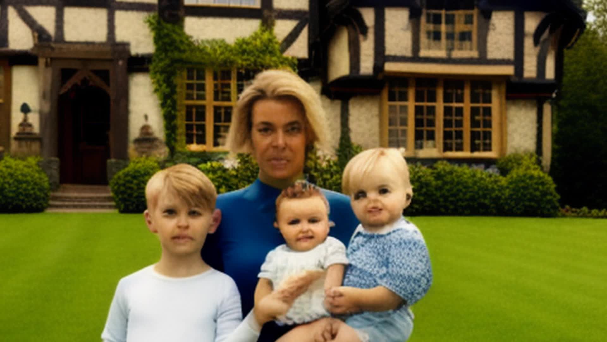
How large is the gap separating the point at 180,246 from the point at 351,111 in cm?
1463

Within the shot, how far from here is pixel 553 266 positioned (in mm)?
8586

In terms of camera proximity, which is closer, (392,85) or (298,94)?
(298,94)

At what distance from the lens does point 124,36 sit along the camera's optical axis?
15844 millimetres

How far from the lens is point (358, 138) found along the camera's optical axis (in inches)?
643

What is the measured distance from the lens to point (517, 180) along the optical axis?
15516 mm

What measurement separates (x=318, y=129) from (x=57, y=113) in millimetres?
14947

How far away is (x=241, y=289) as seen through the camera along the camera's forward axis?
7.07ft

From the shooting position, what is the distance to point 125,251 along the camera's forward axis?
8867 millimetres

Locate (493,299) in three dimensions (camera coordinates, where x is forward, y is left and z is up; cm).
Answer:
(661, -191, -129)

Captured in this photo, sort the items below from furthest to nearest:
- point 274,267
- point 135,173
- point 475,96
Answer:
point 475,96
point 135,173
point 274,267

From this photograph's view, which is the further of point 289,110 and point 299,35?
point 299,35

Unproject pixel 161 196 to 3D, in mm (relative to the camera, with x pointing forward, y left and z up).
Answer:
(1906, 413, -75)

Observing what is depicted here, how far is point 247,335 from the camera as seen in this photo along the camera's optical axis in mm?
1866

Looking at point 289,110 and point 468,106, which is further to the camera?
point 468,106

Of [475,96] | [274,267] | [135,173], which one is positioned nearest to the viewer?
[274,267]

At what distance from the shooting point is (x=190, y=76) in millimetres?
15898

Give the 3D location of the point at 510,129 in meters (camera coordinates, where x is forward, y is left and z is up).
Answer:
(16.94, -5.34, 1.06)

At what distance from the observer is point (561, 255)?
9.41 m

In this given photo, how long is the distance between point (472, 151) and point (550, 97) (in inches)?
98.7

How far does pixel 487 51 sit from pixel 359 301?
15708 mm

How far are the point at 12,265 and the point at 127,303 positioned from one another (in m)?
6.78

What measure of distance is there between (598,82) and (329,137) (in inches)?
780
